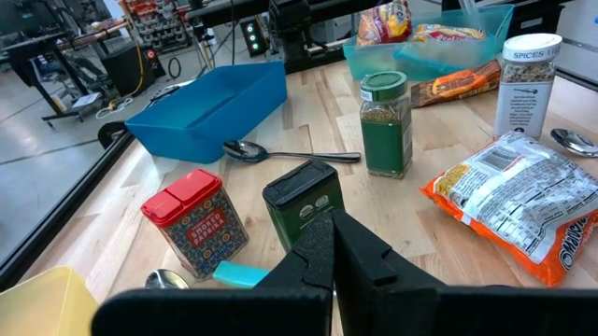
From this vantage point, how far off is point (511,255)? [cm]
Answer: Roughly 23.5 centimetres.
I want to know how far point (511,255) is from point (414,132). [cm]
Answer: Roughly 20.7 centimetres.
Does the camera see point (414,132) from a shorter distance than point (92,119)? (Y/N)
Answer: Y.
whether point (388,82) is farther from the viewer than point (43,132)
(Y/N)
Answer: N.
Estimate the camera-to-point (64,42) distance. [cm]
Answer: Roughly 314.2 centimetres.
